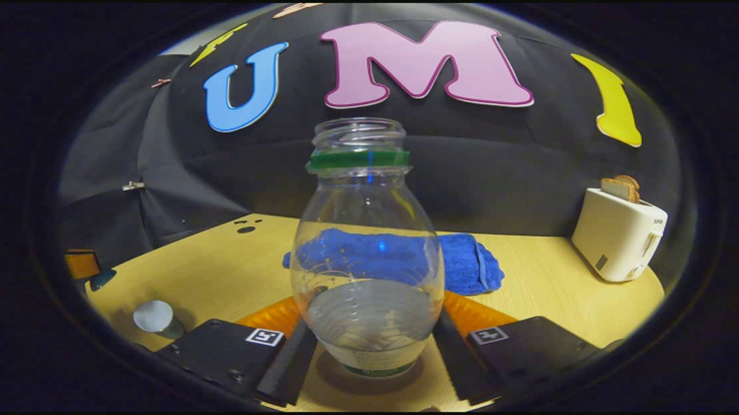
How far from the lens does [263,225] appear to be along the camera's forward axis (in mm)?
588

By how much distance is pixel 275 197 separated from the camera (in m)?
0.543

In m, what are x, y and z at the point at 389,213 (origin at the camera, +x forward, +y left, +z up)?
(0.079, -0.007, -0.003)

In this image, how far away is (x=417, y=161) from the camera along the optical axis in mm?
384

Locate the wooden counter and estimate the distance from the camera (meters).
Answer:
(548,281), 0.244 meters

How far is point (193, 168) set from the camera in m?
0.499

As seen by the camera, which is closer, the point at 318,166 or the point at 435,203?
the point at 318,166

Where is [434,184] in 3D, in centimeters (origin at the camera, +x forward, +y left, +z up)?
(40.1, -12.6, 5.1)

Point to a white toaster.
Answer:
(617, 237)

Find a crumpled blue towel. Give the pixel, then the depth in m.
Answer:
[461,260], 0.325 m

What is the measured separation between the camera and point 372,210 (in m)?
0.078

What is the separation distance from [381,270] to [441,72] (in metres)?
0.377

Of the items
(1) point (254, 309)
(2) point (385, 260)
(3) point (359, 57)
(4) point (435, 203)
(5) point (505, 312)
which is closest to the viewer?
(2) point (385, 260)

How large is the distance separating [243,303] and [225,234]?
374mm

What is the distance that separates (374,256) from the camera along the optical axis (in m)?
0.076

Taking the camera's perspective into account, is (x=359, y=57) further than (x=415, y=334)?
Yes

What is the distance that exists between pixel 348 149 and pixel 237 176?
1.839ft

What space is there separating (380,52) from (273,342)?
44.7cm

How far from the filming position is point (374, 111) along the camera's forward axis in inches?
13.91

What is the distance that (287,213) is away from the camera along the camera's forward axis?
58.1 centimetres
